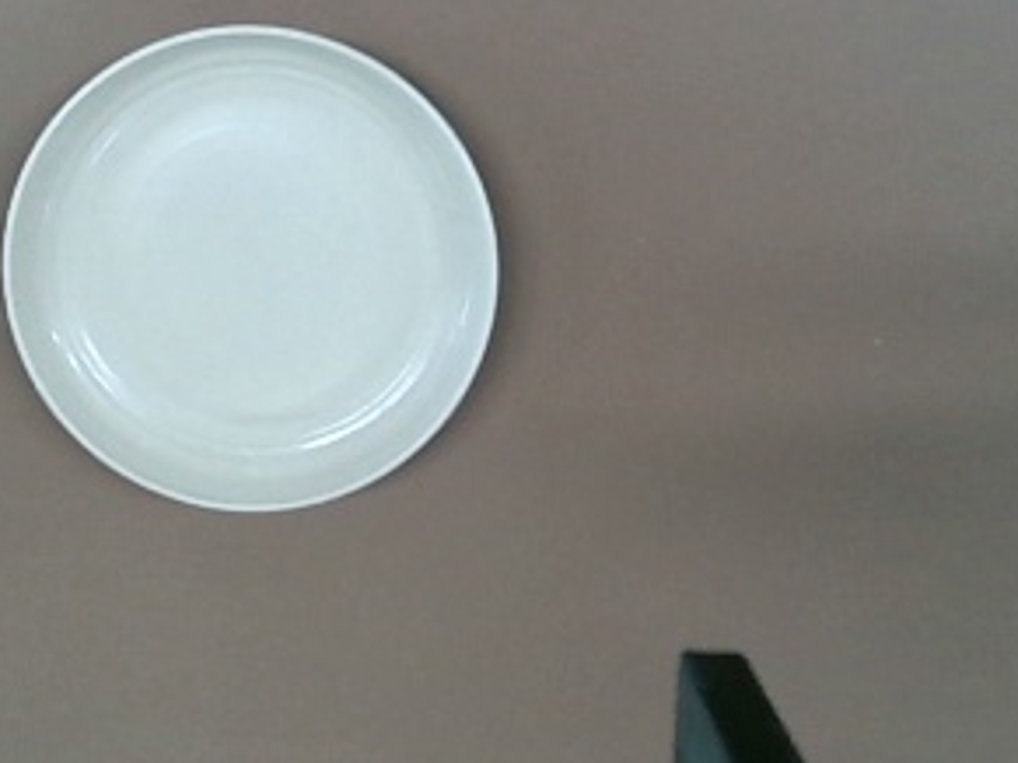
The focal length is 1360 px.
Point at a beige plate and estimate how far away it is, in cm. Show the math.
Position in the image: (257, 267)
Edge pixels: (1, 269), (498, 269)
Apparent span = 498 - 1 = 497 px
Physical span: about 20.1 cm
Depth = focal length * physical span / apparent span = 1360 * 20.1 / 497 = 55.0 cm
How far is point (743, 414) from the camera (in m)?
0.570
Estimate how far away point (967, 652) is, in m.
0.581
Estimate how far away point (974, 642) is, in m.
0.580
